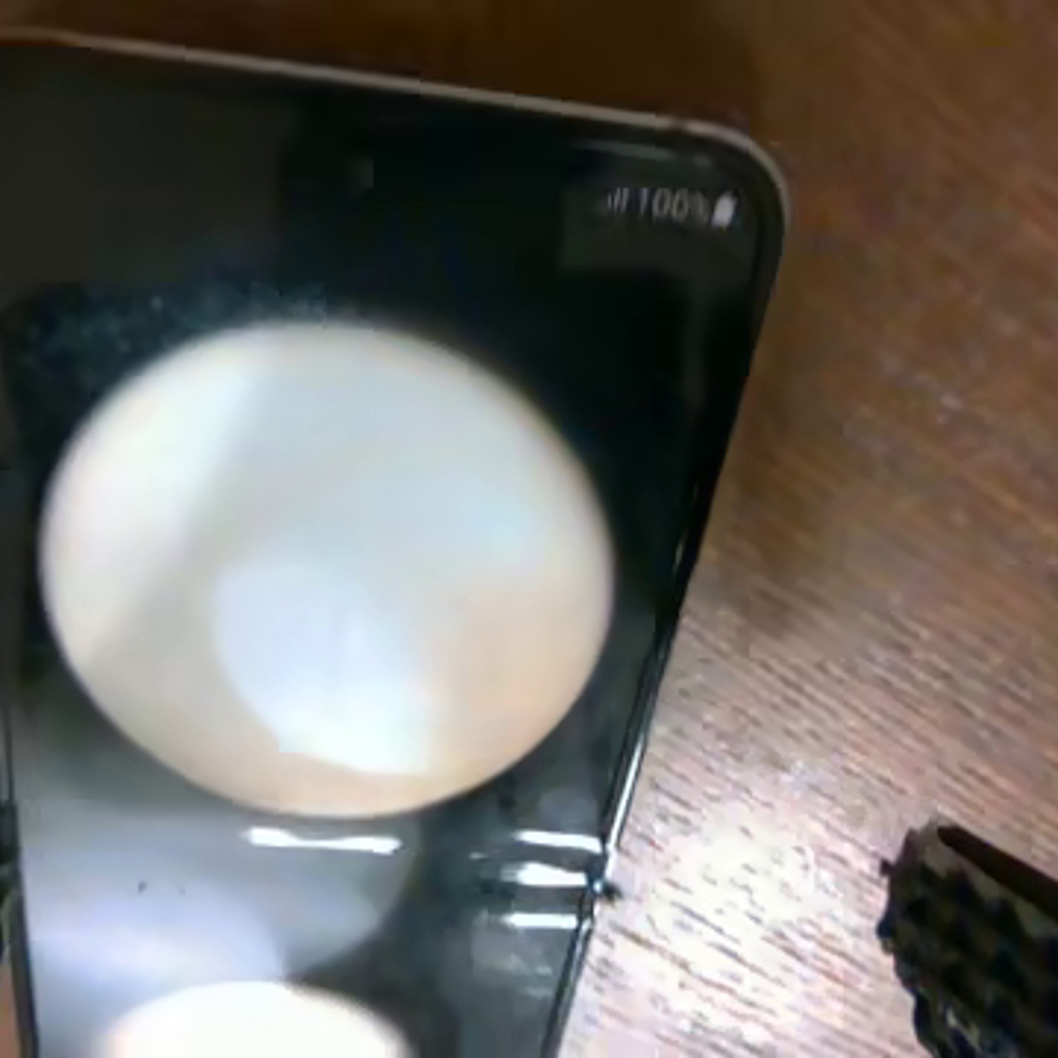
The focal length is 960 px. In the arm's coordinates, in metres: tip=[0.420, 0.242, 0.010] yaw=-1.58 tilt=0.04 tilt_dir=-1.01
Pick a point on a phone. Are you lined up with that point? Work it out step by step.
Phone: pixel (409, 236)
Spot straight below the gripper: (456, 794)
Gap right in the image ≈ -0.004 m
Gap up in the image ≈ 0.059 m
Image right, in the arm's axes = (cos(yaw), sin(yaw)) = (cos(-1.58), sin(-1.58)) = (-0.009, -1.000)
Image up, in the arm's axes = (-sin(yaw), cos(yaw)) = (1.000, -0.009)
Move = gap right * image right + gap up * image up = -0.004 * (-0.009, -1.000) + 0.059 * (1.000, -0.009) = (0.059, 0.003) m
Goal = tip + move = (0.420, 0.242) + (0.059, 0.003) = (0.479, 0.245) m
Length of the move = sqrt(0.059^2 + 0.003^2) = 0.059 m
Lined up (within 0.02 m)? 0.059 >= 0.02, so no
